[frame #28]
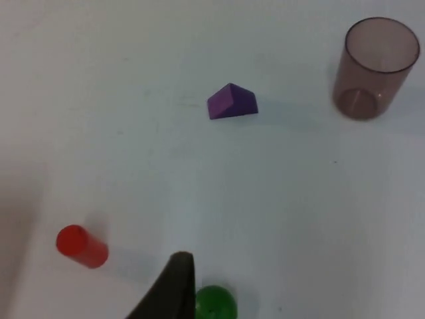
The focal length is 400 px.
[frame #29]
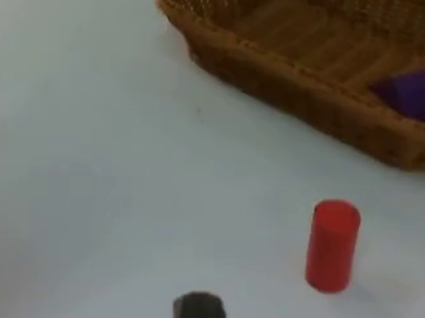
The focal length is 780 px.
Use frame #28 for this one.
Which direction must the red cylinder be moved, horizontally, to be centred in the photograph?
right
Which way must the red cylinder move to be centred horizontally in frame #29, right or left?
left
